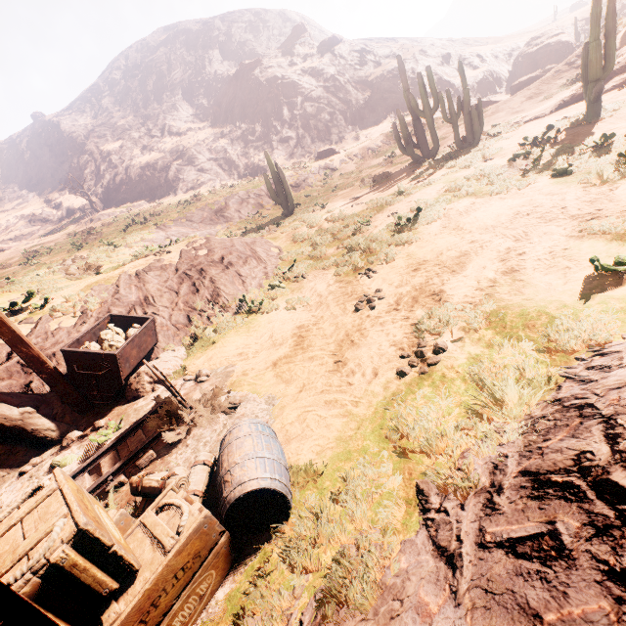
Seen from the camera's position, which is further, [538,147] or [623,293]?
[538,147]

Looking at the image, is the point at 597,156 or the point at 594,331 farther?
the point at 597,156

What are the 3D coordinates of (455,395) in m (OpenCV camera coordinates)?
(1.59, 0.93, 3.51)

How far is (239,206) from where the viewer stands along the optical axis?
26453 mm

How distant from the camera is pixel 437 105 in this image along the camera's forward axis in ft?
56.6

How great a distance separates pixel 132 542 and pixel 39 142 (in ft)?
316

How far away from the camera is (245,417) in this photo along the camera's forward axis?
443 centimetres

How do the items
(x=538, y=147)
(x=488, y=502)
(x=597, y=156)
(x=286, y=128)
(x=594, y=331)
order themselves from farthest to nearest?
(x=286, y=128), (x=538, y=147), (x=597, y=156), (x=594, y=331), (x=488, y=502)

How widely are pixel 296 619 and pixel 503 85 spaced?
5479cm

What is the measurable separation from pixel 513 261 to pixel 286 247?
9.65m

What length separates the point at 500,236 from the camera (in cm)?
658

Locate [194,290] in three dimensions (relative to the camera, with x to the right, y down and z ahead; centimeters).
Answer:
(-339, -66, 893)

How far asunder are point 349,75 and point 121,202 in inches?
1626

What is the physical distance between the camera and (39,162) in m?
67.6

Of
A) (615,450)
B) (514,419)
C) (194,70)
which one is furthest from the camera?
(194,70)

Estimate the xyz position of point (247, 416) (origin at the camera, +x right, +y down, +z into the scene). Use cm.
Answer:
(-92, 146, 443)

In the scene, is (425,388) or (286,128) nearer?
(425,388)

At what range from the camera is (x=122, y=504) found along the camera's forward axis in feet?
12.2

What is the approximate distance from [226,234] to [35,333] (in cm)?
1629

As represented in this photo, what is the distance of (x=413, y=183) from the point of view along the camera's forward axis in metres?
14.5

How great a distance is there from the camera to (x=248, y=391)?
503 cm

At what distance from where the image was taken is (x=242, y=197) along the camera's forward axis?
2753cm

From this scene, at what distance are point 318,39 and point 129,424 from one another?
92.8 meters
